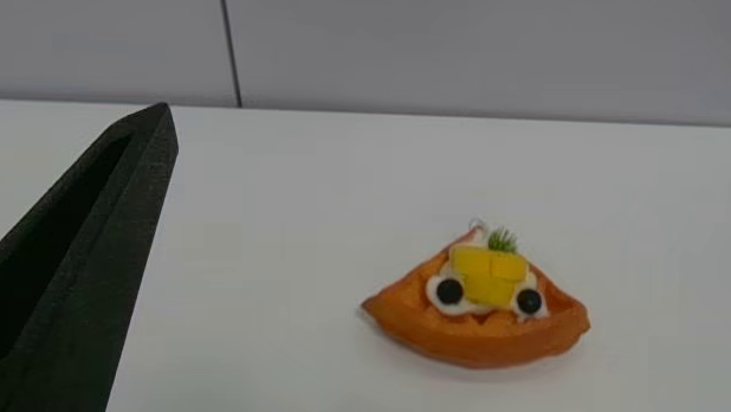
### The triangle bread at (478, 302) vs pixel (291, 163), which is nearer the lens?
The triangle bread at (478, 302), it seems.

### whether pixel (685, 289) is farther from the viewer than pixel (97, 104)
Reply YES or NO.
NO

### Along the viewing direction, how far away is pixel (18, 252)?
Roughly 95 mm from the viewpoint.

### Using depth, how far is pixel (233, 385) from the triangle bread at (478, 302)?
My estimate is 130 mm.

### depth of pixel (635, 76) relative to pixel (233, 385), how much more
Pixel (635, 76) sits 108 mm further back.

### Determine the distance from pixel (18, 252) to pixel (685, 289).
Around 411 mm, point to point.

